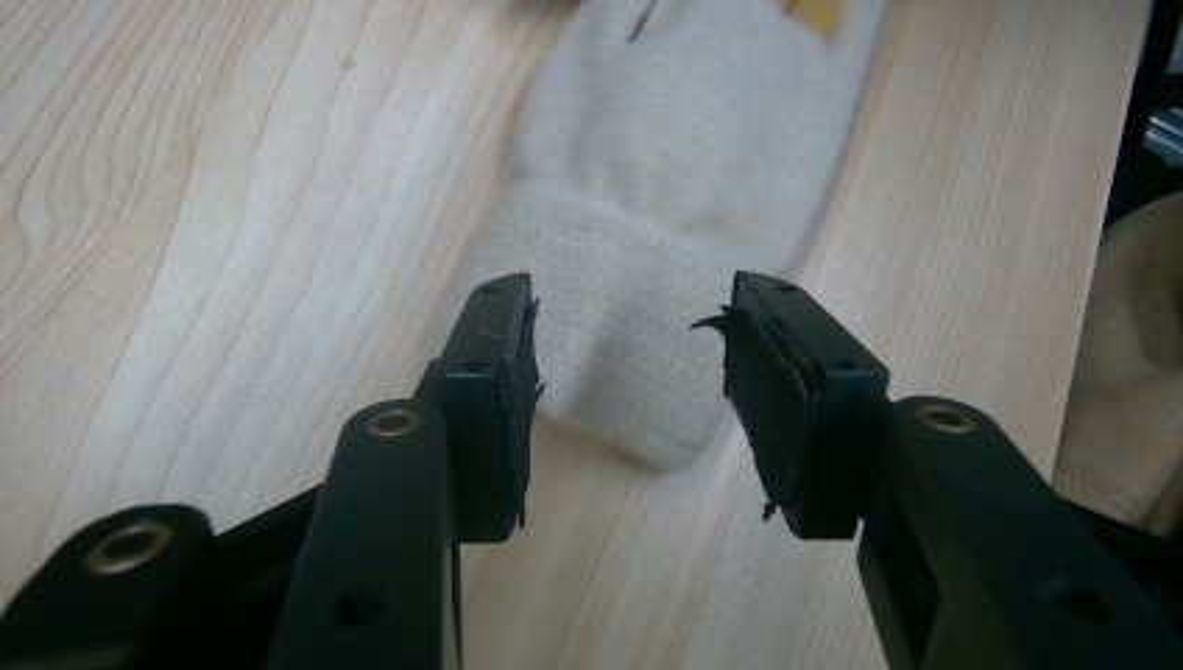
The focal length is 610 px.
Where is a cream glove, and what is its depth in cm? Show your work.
Pixel: (693, 99)
Edges: (514, 137), (805, 246)
Apparent size = sqrt((805 - 514)^2 + (246 - 137)^2) = 311 px
Real size ≈ 8.3 cm
Depth = focal length * real size / apparent size = 610 * 8.3 / 311 = 16.3 cm
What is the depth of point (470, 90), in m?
0.180
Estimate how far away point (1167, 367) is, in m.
0.206
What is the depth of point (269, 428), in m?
0.149
